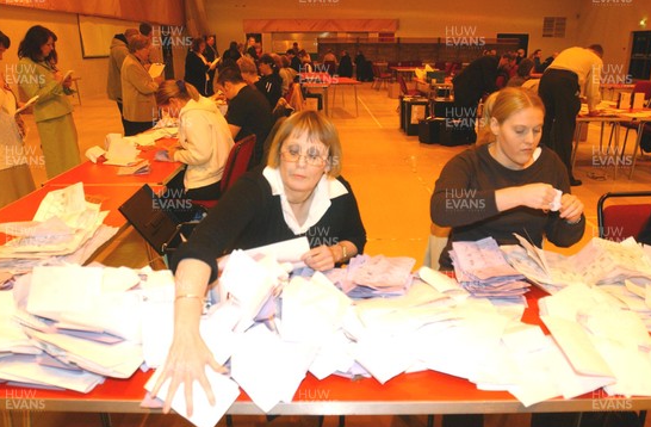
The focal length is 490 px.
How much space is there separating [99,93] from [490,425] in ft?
43.7

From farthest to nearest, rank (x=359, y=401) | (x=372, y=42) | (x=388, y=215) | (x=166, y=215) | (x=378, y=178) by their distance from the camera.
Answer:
(x=372, y=42) > (x=378, y=178) > (x=388, y=215) > (x=166, y=215) > (x=359, y=401)

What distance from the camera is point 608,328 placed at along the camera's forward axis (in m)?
1.34

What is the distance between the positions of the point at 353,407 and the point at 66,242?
4.51 feet

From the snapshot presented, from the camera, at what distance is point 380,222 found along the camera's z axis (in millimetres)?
4581

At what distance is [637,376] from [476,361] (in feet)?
1.27

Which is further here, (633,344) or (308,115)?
(308,115)

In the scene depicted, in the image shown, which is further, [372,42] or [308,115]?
[372,42]

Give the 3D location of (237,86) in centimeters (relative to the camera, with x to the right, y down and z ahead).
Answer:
(-81, -117, 454)

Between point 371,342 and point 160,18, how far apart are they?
1883cm

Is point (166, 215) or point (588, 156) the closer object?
point (166, 215)

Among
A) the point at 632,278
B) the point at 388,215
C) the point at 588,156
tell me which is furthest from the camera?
the point at 588,156

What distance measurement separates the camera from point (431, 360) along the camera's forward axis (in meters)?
1.27

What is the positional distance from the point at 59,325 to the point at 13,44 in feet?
33.8

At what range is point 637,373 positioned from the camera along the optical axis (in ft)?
4.00

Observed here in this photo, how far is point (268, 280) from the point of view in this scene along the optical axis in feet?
4.22

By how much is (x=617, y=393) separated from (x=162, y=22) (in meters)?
19.4

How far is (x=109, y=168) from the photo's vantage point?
3481 millimetres

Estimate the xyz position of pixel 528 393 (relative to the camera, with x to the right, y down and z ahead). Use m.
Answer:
(0.48, 0.42, 1.17)

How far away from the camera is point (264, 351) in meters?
1.23

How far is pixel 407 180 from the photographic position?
5.88 m

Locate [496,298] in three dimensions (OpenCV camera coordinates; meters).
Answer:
(0.55, 0.27, 1.58)

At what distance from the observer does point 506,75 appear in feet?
39.3
